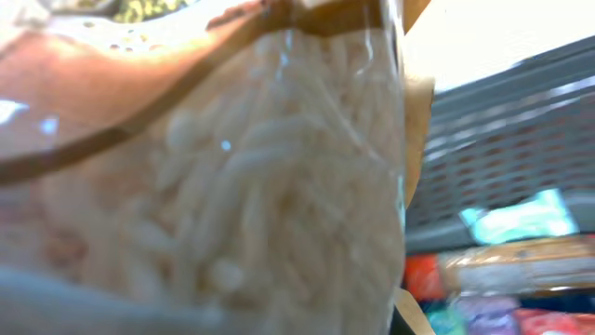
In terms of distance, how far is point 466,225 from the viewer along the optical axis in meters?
0.442

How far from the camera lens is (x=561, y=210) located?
0.407 metres

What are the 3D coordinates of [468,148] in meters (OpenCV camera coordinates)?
(0.199, -0.023, 0.355)

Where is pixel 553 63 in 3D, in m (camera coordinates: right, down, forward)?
(0.268, -0.110, 0.316)

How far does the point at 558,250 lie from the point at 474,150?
15.0 cm

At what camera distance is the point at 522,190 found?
413 mm

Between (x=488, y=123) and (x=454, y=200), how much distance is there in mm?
115

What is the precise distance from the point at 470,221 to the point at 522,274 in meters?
0.105

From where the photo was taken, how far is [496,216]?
0.427m

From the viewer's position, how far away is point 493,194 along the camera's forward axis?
0.409 meters

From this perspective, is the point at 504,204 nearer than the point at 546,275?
No

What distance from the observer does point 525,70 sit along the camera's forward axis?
1.050 ft

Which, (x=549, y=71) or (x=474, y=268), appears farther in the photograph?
(x=474, y=268)

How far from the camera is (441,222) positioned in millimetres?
432

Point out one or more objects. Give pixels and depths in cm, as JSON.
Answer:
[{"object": "lattice wall", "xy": [521, 140], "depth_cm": 35.9}]

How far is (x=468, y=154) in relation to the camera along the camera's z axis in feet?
1.181

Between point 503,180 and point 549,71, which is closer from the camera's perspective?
point 549,71

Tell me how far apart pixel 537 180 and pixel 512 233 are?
7.8 cm
